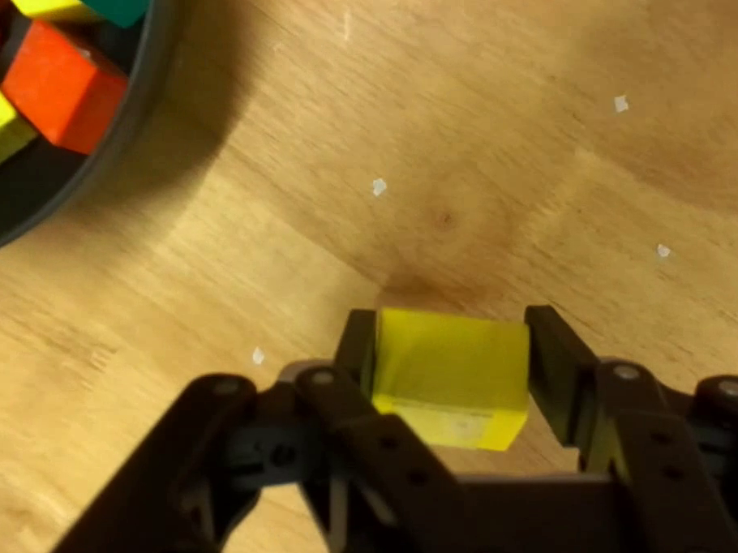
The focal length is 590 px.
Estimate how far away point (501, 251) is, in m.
0.207
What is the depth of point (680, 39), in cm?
18.5
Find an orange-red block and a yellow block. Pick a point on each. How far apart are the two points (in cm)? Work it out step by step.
Orange-red block: pixel (64, 90), depth ≈ 17.9 cm
Yellow block: pixel (456, 366), depth ≈ 15.8 cm
Gap in the image plane ≈ 14.0 cm
Depth gap = 17.9 - 15.8 = 2.1 cm
Distance = √(gap in the image plane² + depth gap²) = √(14.0² + 2.1²) = 14.2 cm
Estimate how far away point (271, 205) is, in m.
0.211
